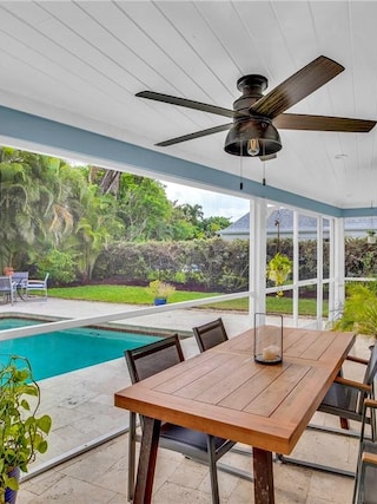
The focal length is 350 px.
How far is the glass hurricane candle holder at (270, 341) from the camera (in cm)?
269.7
